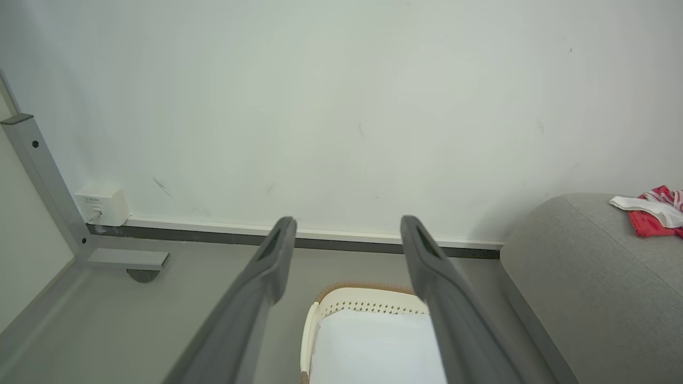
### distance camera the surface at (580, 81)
21.8 inches.

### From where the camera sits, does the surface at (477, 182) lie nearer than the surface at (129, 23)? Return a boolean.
False

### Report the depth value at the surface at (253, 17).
18.4 inches.

